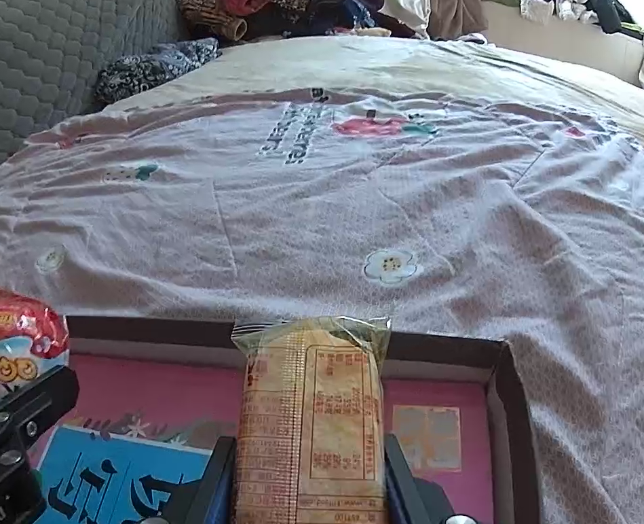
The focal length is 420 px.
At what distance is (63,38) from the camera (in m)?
0.766

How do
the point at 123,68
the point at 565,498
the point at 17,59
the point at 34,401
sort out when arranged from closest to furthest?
the point at 34,401 → the point at 565,498 → the point at 17,59 → the point at 123,68

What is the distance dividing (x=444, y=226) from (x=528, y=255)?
6.2 centimetres

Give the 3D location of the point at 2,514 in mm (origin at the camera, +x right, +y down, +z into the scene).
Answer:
(-82, 59, 67)

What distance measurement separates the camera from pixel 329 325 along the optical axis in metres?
0.123

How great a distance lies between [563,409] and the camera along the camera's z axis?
17.5 centimetres

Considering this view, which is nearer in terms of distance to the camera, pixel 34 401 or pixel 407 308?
pixel 34 401

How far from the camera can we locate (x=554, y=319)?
21.6 centimetres

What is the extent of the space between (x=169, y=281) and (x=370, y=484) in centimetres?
21.6

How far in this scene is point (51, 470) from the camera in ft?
0.539

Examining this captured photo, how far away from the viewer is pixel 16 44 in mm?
636

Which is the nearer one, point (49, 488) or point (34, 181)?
point (49, 488)

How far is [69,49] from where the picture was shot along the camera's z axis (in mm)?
789

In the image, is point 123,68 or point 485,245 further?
point 123,68

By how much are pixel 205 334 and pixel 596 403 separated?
0.676 feet

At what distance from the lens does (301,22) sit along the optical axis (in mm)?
1390

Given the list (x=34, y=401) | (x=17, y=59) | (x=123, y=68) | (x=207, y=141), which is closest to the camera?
(x=34, y=401)

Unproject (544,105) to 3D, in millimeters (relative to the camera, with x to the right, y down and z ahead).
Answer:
(342, -259, 554)

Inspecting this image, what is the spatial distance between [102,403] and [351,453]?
0.544 ft

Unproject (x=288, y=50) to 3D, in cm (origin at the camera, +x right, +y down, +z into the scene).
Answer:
(-8.6, -59.5, 105.5)

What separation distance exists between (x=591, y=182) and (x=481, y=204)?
0.502 feet

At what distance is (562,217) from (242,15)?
1387 millimetres

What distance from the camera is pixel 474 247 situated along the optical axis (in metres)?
0.261
